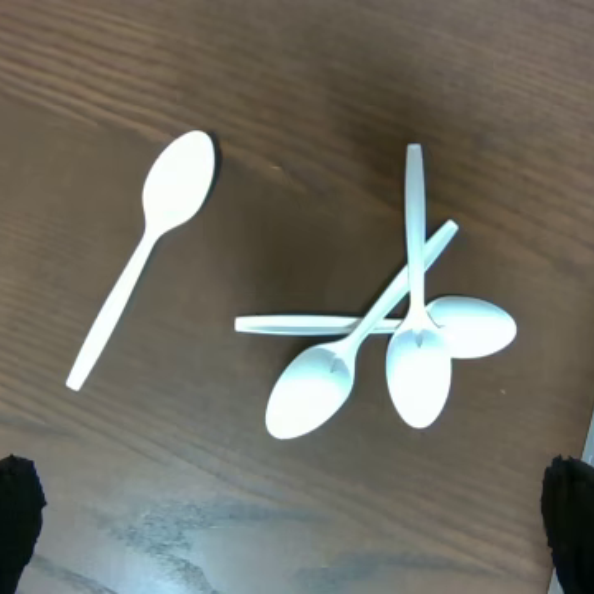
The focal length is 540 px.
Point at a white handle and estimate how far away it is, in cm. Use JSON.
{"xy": [114, 304], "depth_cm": 31.8}
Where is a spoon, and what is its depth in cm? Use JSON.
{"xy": [177, 183], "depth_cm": 32.3}
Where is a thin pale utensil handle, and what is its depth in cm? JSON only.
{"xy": [441, 238], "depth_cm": 33.0}
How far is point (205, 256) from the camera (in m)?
0.326
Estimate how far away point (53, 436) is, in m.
0.304
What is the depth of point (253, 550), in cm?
29.6
